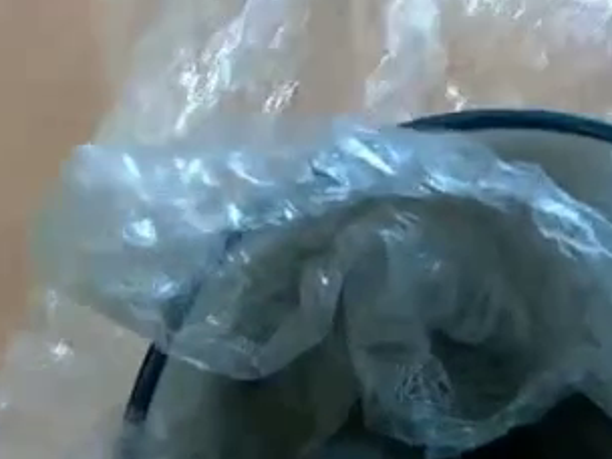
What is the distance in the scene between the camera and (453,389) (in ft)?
0.264

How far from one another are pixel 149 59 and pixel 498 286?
0.358 ft

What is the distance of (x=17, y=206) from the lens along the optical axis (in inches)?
6.43

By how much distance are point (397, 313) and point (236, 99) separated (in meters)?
0.086

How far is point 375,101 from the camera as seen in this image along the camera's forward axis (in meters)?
0.160

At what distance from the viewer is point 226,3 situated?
0.166 meters

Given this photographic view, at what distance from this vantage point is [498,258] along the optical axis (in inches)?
3.61

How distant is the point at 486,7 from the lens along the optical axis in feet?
0.531

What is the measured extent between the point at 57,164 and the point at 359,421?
0.389ft

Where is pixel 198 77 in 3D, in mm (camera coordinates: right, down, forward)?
(-25, -36, 163)

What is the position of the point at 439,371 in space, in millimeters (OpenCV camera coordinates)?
(18, 19, 83)

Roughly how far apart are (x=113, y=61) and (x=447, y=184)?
10.3cm

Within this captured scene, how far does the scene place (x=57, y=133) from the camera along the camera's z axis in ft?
0.542

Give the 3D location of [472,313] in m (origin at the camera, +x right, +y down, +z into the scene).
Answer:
(0.025, 0.012, 0.094)

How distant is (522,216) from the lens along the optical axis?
8.9 cm

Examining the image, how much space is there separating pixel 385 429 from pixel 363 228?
1.36 inches

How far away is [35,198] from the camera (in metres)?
0.163
